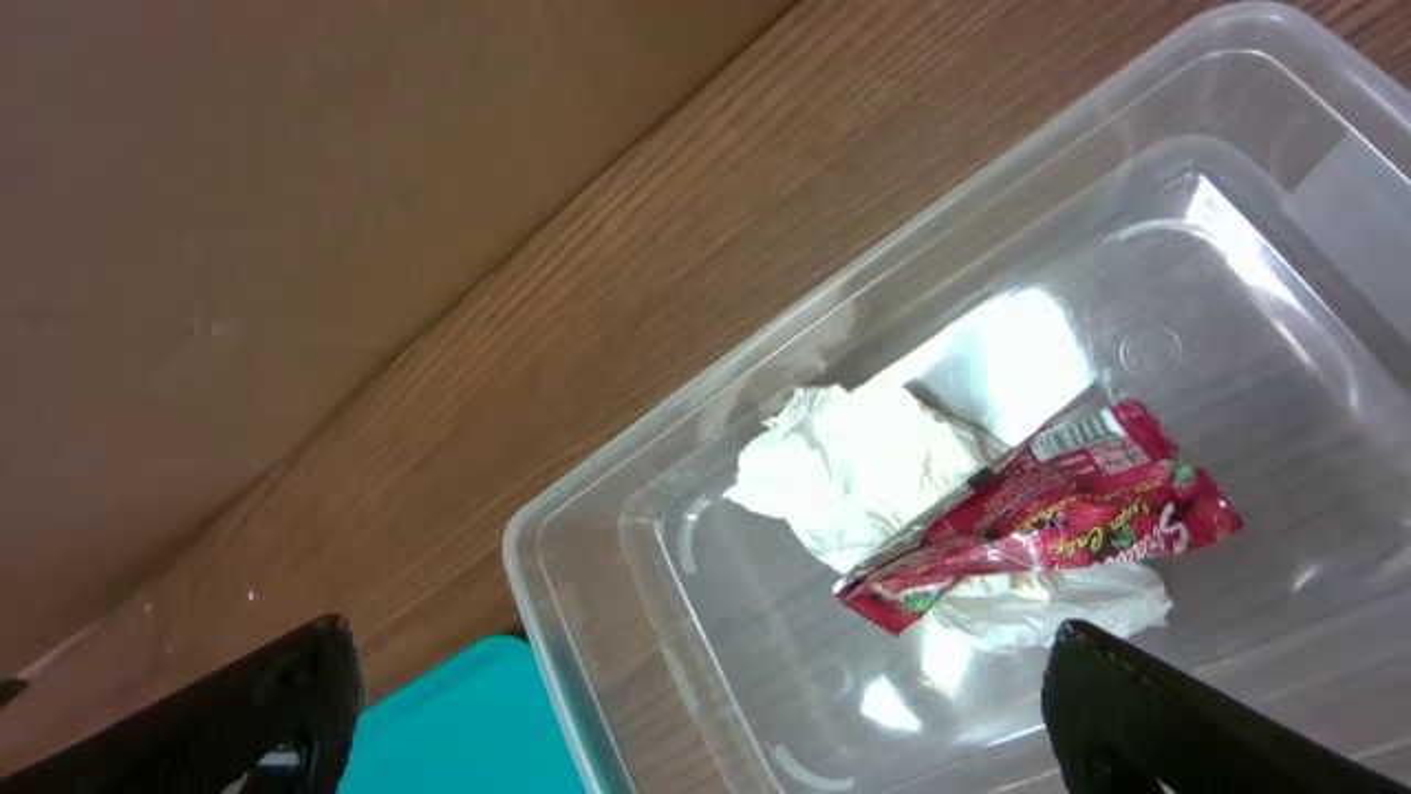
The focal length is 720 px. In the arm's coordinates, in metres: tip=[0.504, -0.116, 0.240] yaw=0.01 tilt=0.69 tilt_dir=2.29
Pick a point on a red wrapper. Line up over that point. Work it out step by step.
Red wrapper: at (1094, 497)
Going straight down, the gripper lands at: (945, 523)
Error right in the picture ~ 0.049 m
Error up in the picture ~ 0.011 m
Picture right, in the arm's axes = (cos(yaw), sin(yaw)) = (cos(0.01), sin(0.01)) = (1.000, 0.010)
Picture up, in the arm's axes = (-sin(yaw), cos(yaw)) = (-0.010, 1.000)
Move = error right * picture right + error up * picture up = 0.049 * (1.000, 0.010) + 0.011 * (-0.010, 1.000) = (0.049, 0.011) m
New position = tip + move = (0.504, -0.116) + (0.049, 0.011) = (0.553, -0.105) m
Length of the move = sqrt(0.049**2 + 0.011**2) = 0.050 m
Already lined up (within 0.02 m)? 0.050 >= 0.02, so no
